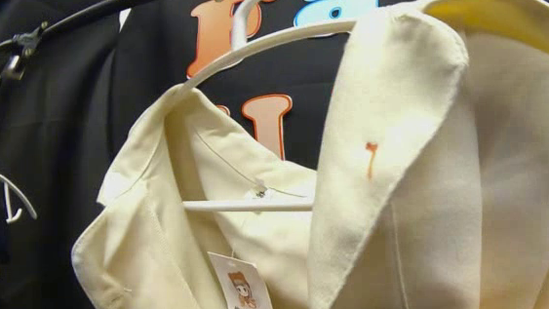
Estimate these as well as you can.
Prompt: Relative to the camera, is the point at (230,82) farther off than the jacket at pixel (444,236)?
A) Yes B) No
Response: A

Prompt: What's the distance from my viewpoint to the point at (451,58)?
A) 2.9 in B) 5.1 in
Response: A

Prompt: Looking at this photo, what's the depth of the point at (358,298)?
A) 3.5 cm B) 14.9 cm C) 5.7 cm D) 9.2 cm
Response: D

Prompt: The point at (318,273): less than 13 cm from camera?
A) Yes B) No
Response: A

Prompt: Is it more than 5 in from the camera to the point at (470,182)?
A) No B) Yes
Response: A

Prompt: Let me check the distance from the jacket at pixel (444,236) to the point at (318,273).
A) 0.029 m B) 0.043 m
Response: B

